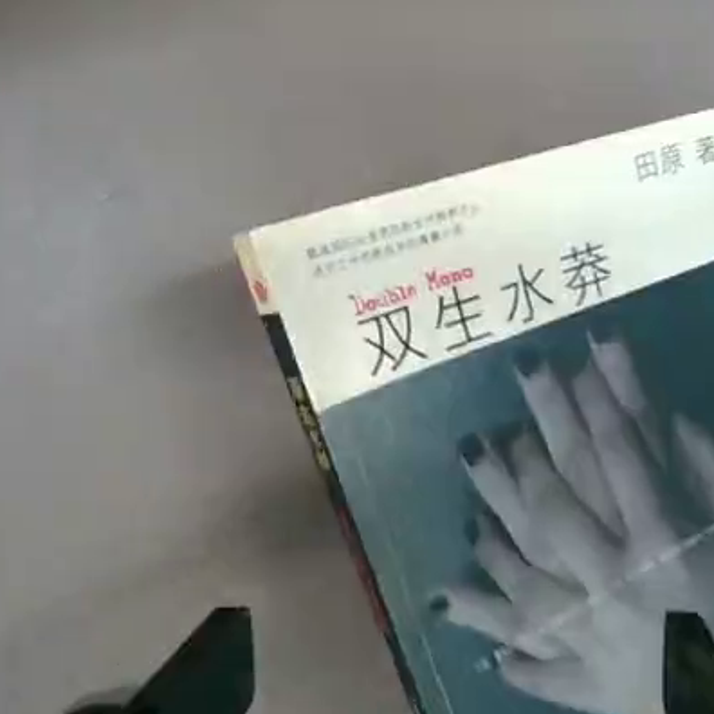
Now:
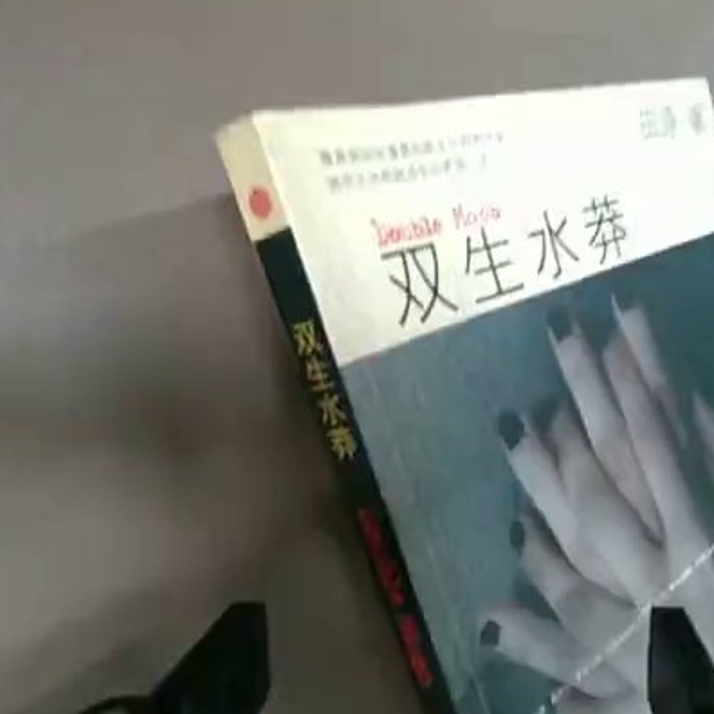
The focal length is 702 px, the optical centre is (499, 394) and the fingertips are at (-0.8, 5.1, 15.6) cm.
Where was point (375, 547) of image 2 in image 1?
[350, 540]
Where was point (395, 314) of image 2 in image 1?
[368, 367]
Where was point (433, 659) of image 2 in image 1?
[388, 619]
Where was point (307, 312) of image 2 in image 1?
[294, 371]
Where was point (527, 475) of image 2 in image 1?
[484, 484]
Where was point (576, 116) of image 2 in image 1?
[561, 172]
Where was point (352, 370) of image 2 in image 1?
[328, 413]
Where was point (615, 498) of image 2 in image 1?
[574, 503]
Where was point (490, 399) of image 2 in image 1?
[453, 426]
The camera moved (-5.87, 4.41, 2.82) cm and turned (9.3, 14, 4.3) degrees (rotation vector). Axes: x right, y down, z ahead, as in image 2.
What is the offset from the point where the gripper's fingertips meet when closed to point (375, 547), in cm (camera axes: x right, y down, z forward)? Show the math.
Same point in image 1: (350, 540)
Lens distortion: small
Without the rotation = (350, 540) rotated by (-9.3, -14, -4.3) degrees = (161, 703)
Disparity in x = 161 - 375 = -214 px
Pixels from centre = 161 - 499 = -338 px
Depth = (focal length * move right - pixels from centre * move ahead) / disparity = (702 * (-5.87) - (-338) * 2.82) / (-214) = (-4120.74 - (-953.16)) / (-214) = -3167.58 / (-214) = 14.8 cm
Right of the camera = (x - centre x) * depth / focal length = (375 - 499) * 14.8 / 702 = -2.6 cm
Down from the camera = (y - centre y) * depth / focal length = (547 - 394) * 14.8 / 702 = 3.2 cm
From the fingertips = (right, down, depth) - fingertips = (-2.6, 3.2, 14.8) - (-0.8, 5.1, 15.6) = (-1.8, -1.9, -0.8) cm
Between the fingers? no
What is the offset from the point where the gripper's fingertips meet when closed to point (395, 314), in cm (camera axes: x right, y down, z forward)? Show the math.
Same point in image 1: (368, 367)
Lens distortion: small
Without the rotation = (368, 367) rotated by (-9.3, -14, -4.3) degrees = (178, 502)
Disparity in x = 178 - 395 = -217 px
Pixels from centre = 178 - 499 = -321 px
Depth = (focal length * move right - pixels from centre * move ahead) / disparity = (702 * (-5.87) - (-321) * 2.82) / (-217) = (-4120.74 - (-905.22)) / (-217) = -3215.52 / (-217) = 14.8 cm
Right of the camera = (x - centre x) * depth / focal length = (395 - 499) * 14.8 / 702 = -2.2 cm
Down from the camera = (y - centre y) * depth / focal length = (314 - 394) * 14.8 / 702 = -1.7 cm
From the fingertips = (right, down, depth) - fingertips = (-2.2, -1.7, 14.8) - (-0.8, 5.1, 15.6) = (-1.4, -6.8, -0.8) cm
Between the fingers? no
